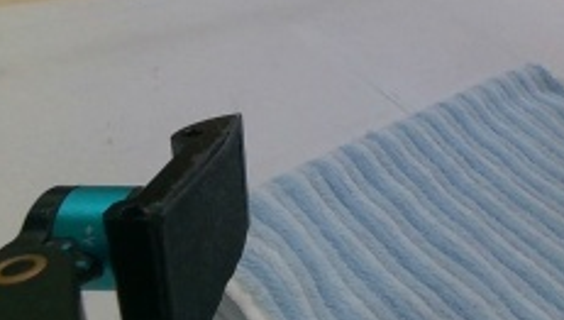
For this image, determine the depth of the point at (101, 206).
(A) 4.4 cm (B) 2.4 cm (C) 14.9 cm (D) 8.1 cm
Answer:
D
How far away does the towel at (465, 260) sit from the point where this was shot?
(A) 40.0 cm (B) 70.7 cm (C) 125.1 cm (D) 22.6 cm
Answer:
D
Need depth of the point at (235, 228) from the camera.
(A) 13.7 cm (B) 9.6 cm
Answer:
B
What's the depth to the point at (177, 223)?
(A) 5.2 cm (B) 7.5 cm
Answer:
B
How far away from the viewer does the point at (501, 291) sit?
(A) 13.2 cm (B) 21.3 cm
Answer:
B
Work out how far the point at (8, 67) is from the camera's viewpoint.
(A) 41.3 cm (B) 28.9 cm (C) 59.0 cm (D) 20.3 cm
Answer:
B
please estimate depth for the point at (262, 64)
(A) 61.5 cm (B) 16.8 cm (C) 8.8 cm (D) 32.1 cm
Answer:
D
